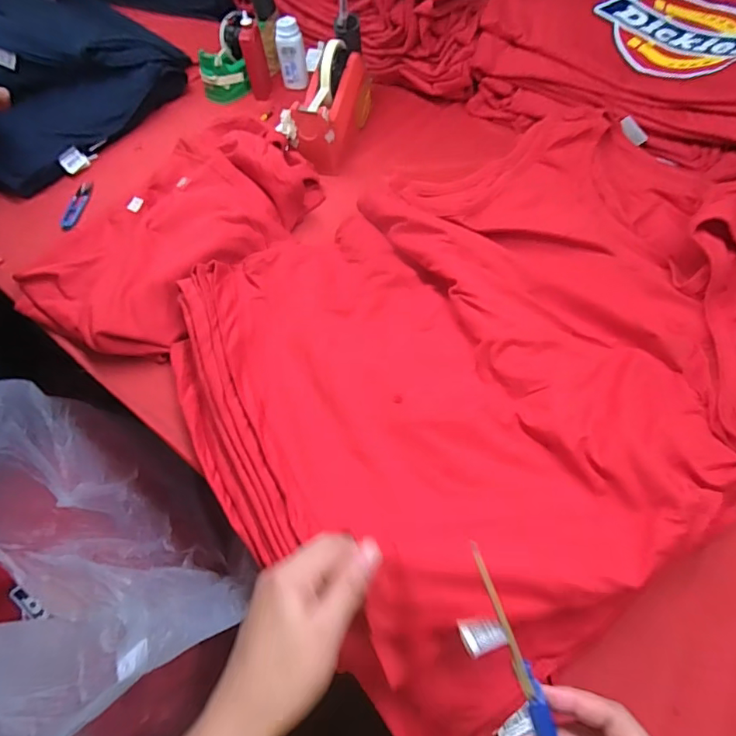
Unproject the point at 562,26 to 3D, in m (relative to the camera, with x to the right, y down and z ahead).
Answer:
(0.273, -0.479, 0.675)

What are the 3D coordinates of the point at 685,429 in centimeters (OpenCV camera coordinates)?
(29.9, 5.8, 45.2)

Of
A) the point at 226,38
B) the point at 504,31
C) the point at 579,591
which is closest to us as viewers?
the point at 579,591

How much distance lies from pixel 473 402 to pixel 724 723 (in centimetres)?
31.1

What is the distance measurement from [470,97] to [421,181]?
0.861 feet

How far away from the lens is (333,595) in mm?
288

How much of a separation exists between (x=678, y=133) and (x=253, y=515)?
2.334ft

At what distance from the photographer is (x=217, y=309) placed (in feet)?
1.719

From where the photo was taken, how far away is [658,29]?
666mm

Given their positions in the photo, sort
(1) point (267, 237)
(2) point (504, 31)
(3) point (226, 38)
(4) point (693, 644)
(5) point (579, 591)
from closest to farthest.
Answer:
(5) point (579, 591) → (4) point (693, 644) → (1) point (267, 237) → (2) point (504, 31) → (3) point (226, 38)

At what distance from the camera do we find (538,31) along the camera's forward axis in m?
0.687

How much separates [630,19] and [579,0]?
75 millimetres

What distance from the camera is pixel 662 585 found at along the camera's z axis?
0.412 m

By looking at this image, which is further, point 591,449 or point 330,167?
point 330,167

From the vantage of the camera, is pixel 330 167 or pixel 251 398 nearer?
pixel 251 398

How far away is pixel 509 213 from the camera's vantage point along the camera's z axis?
605mm

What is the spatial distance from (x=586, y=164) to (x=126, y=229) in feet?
1.995

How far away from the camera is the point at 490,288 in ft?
1.715

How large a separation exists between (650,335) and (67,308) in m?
0.665

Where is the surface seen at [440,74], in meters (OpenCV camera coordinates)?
(0.115, -0.467, 0.763)

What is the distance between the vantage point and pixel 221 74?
812 millimetres

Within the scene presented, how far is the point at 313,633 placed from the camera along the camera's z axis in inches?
10.73

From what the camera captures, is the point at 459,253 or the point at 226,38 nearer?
the point at 459,253
